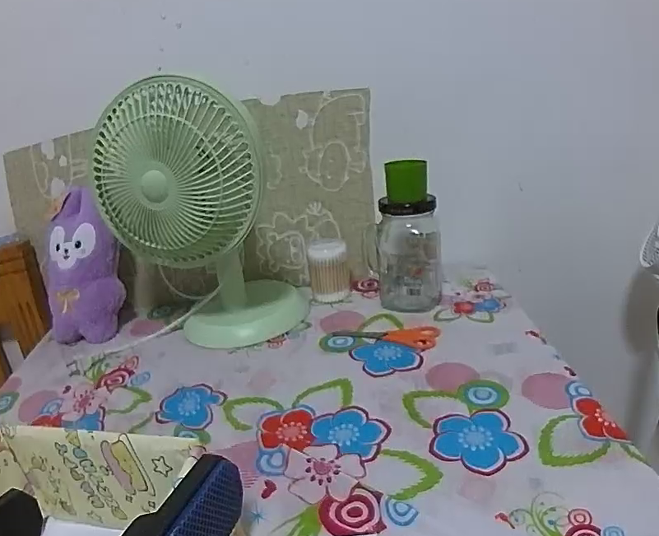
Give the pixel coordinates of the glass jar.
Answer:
(410, 254)

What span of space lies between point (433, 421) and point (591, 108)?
1.858 feet

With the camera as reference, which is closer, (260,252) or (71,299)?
(71,299)

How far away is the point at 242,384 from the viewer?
0.526 meters

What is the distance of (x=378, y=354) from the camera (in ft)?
1.792

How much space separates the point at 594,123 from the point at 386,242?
0.400m

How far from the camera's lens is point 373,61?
2.210 ft

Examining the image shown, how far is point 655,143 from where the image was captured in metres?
0.701

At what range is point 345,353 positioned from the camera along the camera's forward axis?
0.562 meters

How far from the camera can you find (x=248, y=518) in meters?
0.343

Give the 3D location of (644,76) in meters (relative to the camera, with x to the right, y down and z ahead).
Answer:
(0.487, -0.329, 0.664)

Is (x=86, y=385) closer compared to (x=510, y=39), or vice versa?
(x=86, y=385)

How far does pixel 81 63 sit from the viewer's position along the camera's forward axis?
0.661 metres

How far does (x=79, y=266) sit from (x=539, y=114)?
2.303 ft

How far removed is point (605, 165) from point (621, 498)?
1.942 ft

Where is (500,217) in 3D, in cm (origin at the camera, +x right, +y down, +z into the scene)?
(26.1, -8.0, 75.0)

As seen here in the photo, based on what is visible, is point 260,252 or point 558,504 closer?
point 558,504

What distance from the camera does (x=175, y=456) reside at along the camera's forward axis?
29.0cm
